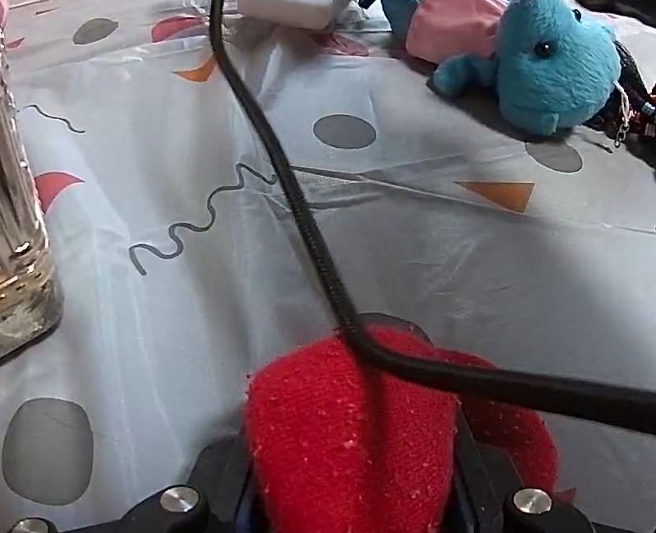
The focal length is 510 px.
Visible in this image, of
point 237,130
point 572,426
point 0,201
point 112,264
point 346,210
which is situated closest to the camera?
point 0,201

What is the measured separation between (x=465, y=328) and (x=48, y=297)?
0.402 feet

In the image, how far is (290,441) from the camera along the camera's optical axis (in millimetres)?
80

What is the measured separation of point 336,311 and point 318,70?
16.2 centimetres

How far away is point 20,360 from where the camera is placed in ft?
0.41

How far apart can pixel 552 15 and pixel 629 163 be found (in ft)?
0.28

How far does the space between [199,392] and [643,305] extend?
153mm

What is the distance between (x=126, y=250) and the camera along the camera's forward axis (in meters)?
0.16

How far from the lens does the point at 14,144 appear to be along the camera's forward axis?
0.326 feet

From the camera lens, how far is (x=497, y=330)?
0.15m

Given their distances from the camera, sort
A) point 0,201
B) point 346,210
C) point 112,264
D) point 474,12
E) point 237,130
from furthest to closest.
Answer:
1. point 474,12
2. point 237,130
3. point 346,210
4. point 112,264
5. point 0,201

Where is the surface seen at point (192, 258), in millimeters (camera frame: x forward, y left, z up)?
(158, 44, 3)

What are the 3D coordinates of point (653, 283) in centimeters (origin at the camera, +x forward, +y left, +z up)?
(16.5, -12.6, -0.6)

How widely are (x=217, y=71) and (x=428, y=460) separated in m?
0.23

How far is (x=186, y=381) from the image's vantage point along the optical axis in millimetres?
128

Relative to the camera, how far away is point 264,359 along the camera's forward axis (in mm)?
135

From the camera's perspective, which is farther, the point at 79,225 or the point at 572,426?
the point at 79,225

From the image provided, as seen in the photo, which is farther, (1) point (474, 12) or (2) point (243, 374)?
(1) point (474, 12)

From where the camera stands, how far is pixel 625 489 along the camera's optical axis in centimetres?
11.0

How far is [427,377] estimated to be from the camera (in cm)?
8.5

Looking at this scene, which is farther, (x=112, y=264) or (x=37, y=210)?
(x=112, y=264)

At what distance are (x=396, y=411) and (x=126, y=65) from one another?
245mm

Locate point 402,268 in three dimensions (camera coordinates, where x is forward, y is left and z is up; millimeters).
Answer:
(162, -24, -1)
